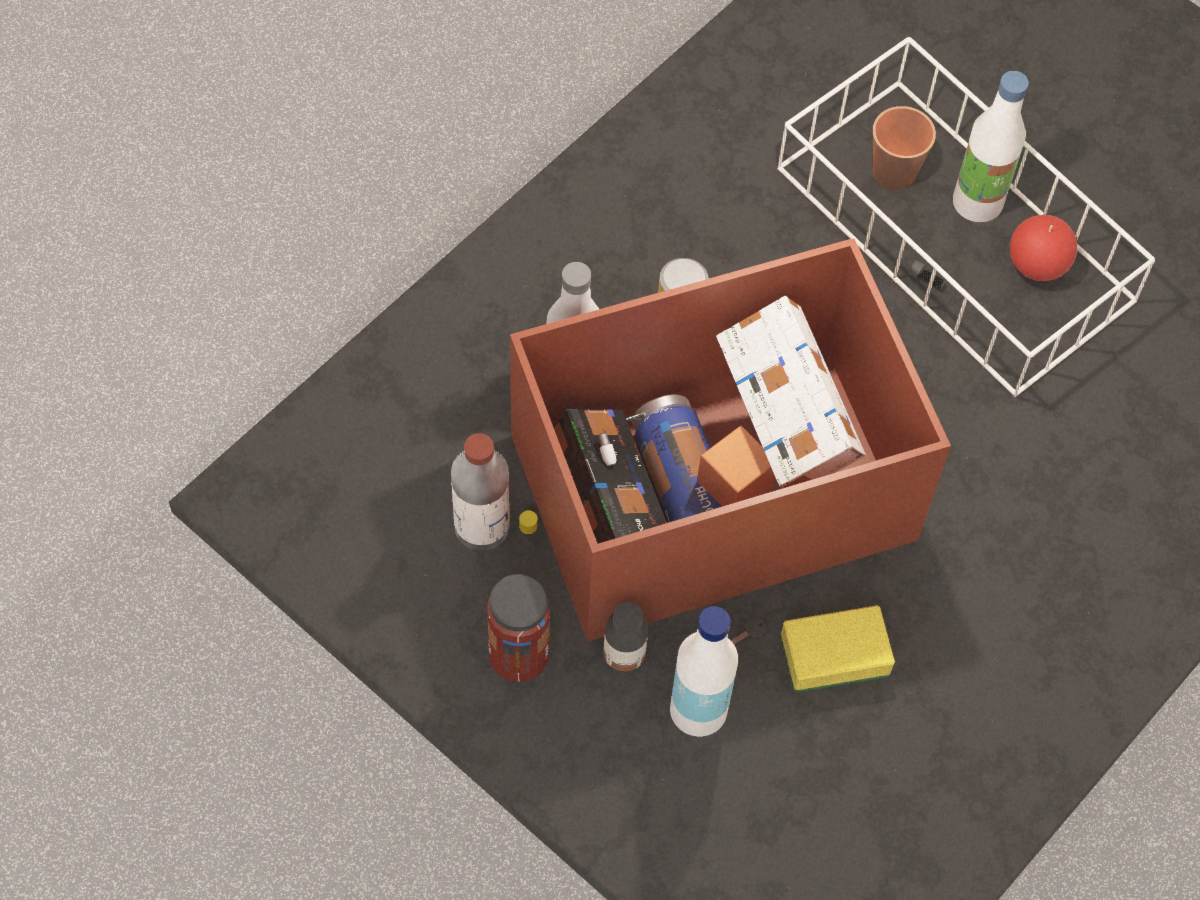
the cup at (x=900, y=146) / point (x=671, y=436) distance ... 0.5 m
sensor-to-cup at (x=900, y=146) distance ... 2.7 m
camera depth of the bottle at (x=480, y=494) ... 2.4 m
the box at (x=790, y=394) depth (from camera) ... 2.4 m
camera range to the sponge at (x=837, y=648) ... 2.4 m
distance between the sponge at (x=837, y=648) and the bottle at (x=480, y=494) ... 0.4 m
